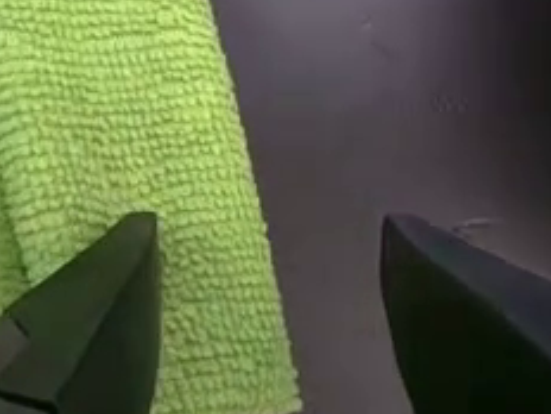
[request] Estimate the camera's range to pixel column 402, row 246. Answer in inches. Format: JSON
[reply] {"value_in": 4.0}
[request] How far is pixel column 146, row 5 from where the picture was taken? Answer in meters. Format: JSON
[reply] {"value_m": 0.121}
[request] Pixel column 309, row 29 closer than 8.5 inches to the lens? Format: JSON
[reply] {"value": true}
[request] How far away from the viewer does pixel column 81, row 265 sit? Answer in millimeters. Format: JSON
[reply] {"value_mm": 83}
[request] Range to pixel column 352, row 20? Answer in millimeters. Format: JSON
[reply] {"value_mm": 163}
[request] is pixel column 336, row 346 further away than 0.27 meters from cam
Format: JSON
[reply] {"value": false}
